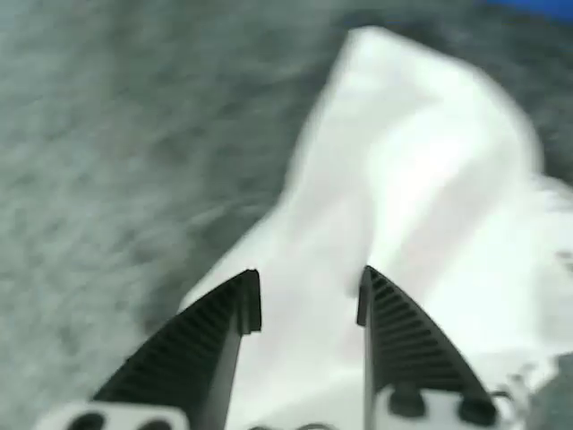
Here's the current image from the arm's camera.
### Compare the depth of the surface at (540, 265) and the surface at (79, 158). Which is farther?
The surface at (79, 158).

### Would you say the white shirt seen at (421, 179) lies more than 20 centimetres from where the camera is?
No.

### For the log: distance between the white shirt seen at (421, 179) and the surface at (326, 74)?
5.2 centimetres.

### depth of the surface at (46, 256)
17.4 centimetres.

